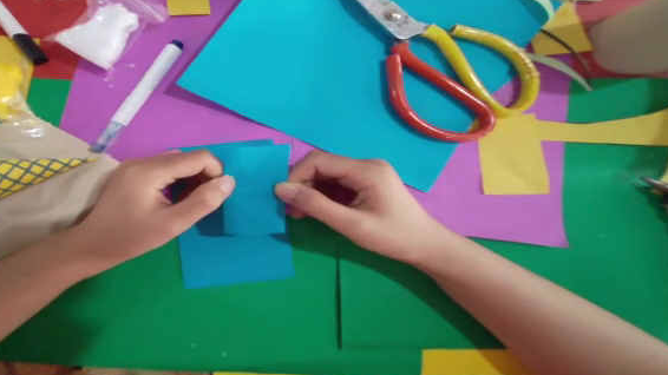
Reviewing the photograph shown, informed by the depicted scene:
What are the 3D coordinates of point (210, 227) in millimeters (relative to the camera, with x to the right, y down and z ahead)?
(-88, 39, 256)

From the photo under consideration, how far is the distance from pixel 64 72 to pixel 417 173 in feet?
0.926

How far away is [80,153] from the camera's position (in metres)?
0.227

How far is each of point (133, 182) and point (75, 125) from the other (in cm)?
10.8

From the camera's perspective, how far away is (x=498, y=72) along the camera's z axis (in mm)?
314

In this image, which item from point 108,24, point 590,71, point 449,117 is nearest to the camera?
point 108,24

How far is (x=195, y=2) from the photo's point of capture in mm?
249

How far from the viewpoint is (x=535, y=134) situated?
0.326 m

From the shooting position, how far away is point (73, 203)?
0.220 metres

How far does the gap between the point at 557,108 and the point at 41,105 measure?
392 mm

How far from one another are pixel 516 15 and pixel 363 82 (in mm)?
138

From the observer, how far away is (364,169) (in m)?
0.222

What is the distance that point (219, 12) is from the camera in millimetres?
253

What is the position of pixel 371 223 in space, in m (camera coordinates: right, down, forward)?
(0.018, 0.026, 0.225)

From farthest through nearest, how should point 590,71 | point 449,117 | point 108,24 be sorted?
point 590,71, point 449,117, point 108,24

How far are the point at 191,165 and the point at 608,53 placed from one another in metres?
0.340

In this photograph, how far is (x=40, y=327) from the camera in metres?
0.231

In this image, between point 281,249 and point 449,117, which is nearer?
point 281,249

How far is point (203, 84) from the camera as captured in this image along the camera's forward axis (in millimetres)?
239

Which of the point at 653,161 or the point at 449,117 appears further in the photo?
the point at 653,161

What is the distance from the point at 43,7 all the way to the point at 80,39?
6.7cm

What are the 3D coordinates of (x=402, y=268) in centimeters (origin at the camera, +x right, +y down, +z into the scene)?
(4.3, 7.4, 29.5)

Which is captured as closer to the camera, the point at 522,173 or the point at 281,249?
the point at 281,249
